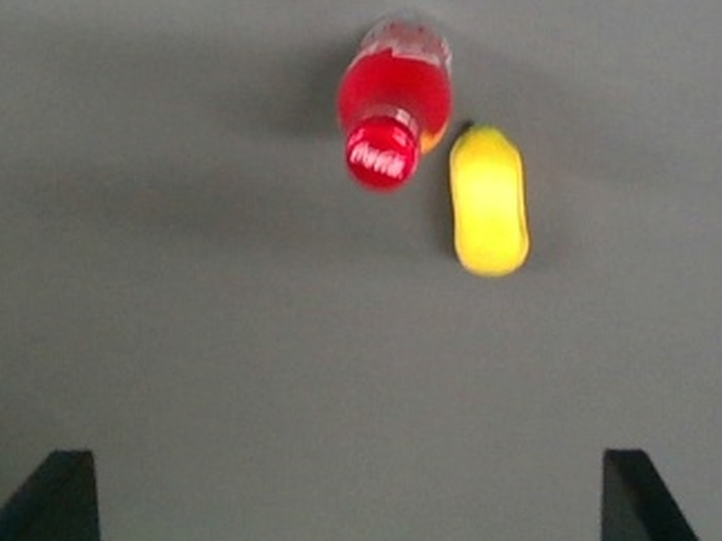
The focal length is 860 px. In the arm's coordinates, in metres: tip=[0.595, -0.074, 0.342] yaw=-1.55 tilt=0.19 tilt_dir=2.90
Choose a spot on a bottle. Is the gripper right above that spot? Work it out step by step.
Bottle: pixel (395, 92)
Where the gripper would land: (392, 161)
Error right in the image ≈ 0.000 m
Error up in the image ≈ 0.019 m
Image right, in the arm's axes = (cos(yaw), sin(yaw)) = (cos(-1.55), sin(-1.55)) = (0.021, -1.000)
Image up, in the arm's axes = (-sin(yaw), cos(yaw)) = (1.000, 0.021)
Move = error right × image right + error up × image up = 0.000 × (0.021, -1.000) + 0.019 × (1.000, 0.021) = (0.019, 0.000) m
Goal = tip + move = (0.595, -0.074) + (0.019, 0.000) = (0.614, -0.074) m
Length of the move = √(0.019² + 0.000²) = 0.019 m
Lined up (within 0.02 m)? 0.019 < 0.02, so yes
